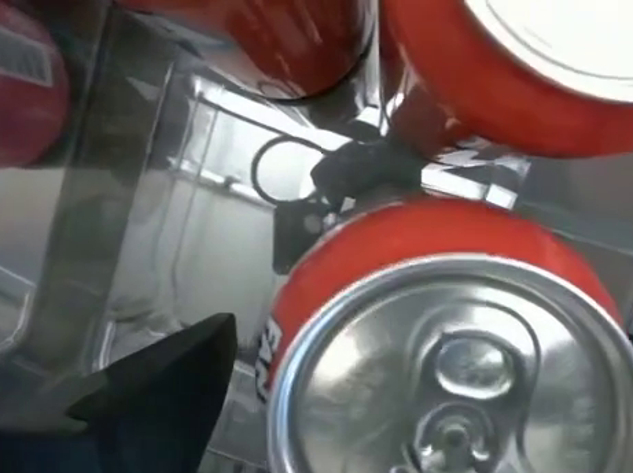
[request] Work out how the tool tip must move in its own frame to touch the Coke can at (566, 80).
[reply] Right by 0.014 m, up by 0.056 m, back by 0.040 m.
